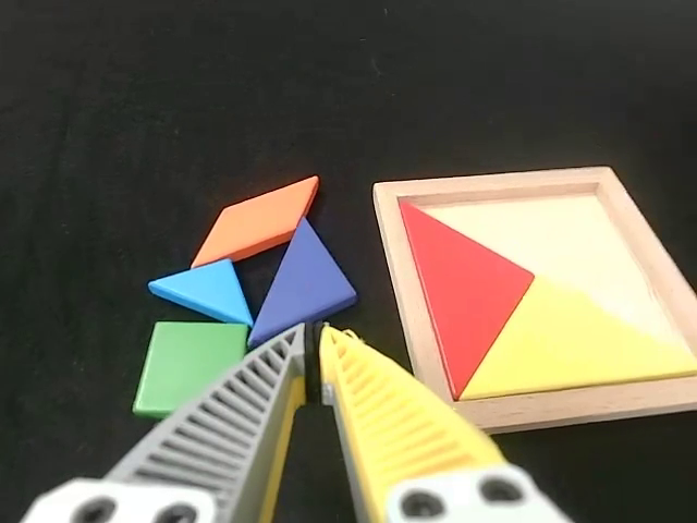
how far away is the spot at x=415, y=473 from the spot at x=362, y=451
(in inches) About 0.4 inches apart.
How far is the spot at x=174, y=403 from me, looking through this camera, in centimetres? About 16.4 centimetres from the camera.
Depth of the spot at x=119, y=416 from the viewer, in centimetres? Estimated at 17.0 centimetres.
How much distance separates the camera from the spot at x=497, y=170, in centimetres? I'd say 24.7 centimetres.
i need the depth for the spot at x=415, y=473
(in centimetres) That's 8.1 centimetres.
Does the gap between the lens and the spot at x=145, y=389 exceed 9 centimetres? Yes.
